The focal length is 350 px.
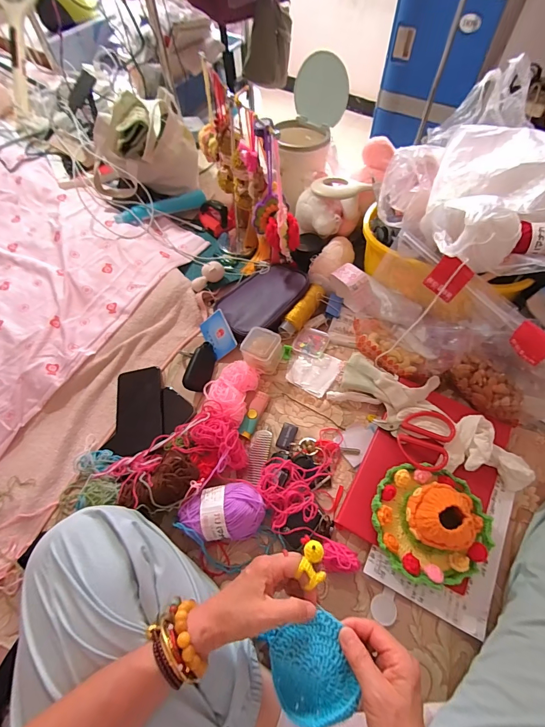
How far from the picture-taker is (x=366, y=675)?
0.31m

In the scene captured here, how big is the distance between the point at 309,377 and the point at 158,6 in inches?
43.18

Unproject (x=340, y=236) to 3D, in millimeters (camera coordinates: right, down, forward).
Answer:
(138, -258, 705)

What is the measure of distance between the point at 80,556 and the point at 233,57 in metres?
1.61

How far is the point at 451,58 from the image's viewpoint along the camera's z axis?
3.916ft

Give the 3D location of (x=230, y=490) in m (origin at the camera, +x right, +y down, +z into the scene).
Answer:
(-0.057, 0.174, 0.476)

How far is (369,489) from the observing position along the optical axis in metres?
0.50

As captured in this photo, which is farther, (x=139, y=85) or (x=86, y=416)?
(x=139, y=85)

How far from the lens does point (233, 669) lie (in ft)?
1.24

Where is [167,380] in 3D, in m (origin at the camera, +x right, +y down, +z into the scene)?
(-0.190, 0.031, 0.626)

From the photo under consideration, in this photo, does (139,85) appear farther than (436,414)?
Yes

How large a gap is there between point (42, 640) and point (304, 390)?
43.4cm

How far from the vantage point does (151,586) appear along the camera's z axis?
0.37 m

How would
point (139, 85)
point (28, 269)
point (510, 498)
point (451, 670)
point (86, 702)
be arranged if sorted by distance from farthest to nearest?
1. point (139, 85)
2. point (28, 269)
3. point (510, 498)
4. point (451, 670)
5. point (86, 702)

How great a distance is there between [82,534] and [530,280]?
27.18 inches

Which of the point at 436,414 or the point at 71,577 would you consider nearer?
the point at 71,577

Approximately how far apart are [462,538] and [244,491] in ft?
0.91

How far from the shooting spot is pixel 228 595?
342 millimetres

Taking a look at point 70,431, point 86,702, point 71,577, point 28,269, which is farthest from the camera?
point 28,269

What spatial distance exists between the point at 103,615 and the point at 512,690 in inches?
16.37

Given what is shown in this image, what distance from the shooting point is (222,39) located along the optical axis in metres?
1.12

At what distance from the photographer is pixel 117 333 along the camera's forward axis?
0.65 metres

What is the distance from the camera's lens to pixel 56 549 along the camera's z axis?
1.226 ft
